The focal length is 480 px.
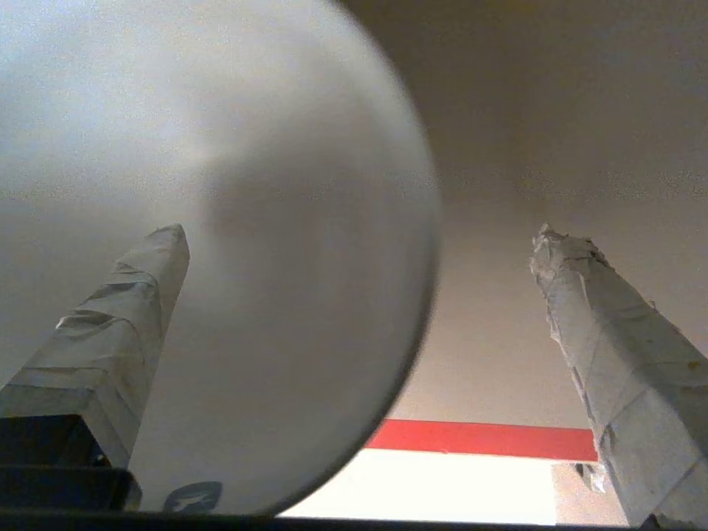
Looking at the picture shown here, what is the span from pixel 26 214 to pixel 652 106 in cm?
17.8

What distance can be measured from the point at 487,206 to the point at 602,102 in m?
0.045

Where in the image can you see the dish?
[147,222]

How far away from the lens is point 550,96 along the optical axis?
145mm

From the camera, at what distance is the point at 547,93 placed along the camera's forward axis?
14.5 centimetres

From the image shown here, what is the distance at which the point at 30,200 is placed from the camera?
0.393ft

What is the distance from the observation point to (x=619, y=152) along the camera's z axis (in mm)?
144

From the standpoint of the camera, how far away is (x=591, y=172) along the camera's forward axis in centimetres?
14.5

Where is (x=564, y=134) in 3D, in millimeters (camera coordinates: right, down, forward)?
(63, -39, 145)

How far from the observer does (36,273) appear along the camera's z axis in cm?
12.0

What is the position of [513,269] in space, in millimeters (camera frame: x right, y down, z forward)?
(48, 1, 146)

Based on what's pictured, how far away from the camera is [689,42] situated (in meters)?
0.143

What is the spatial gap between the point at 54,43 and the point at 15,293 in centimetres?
6.2

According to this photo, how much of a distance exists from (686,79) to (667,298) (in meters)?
0.064

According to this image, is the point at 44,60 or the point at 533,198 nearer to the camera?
the point at 44,60

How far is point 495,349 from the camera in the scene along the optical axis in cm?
14.6
